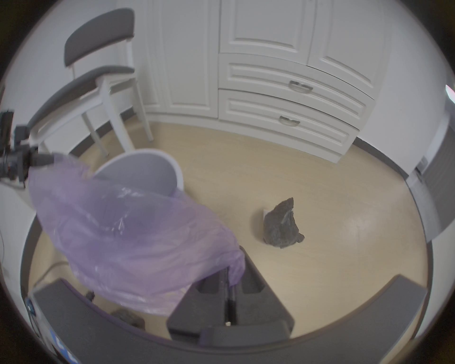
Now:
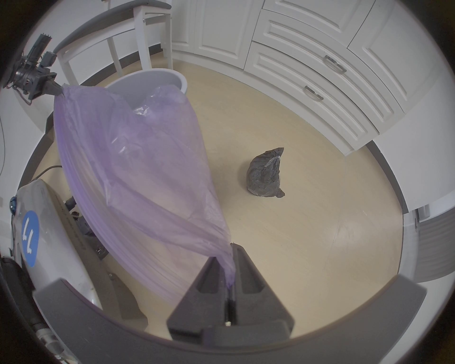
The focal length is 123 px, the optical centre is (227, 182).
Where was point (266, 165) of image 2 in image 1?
[283, 222]
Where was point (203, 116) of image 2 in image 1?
[196, 177]
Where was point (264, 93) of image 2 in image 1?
[243, 135]
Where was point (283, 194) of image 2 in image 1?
[303, 237]
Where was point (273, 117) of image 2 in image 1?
[261, 156]
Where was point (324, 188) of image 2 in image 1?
[331, 205]
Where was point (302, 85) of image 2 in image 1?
[276, 116]
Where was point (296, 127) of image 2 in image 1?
[285, 157]
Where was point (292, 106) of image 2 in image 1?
[273, 138]
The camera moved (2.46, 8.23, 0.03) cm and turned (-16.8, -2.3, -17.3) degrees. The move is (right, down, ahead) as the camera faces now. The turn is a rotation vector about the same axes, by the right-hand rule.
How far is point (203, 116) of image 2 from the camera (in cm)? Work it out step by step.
Same point in image 1: (196, 177)
Lens distortion: too large to triangulate
Estimated depth ≈ 47.2 cm
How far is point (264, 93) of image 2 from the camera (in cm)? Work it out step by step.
Same point in image 1: (243, 135)
Lens distortion: too large to triangulate
Estimated depth ≈ 62.2 cm
